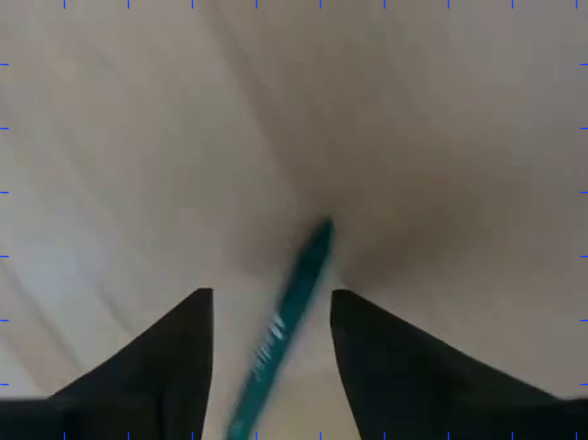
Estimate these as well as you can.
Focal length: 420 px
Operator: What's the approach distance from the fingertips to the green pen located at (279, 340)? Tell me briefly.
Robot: 9mm.
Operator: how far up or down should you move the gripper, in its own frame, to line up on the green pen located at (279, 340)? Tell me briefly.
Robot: About 18mm down.
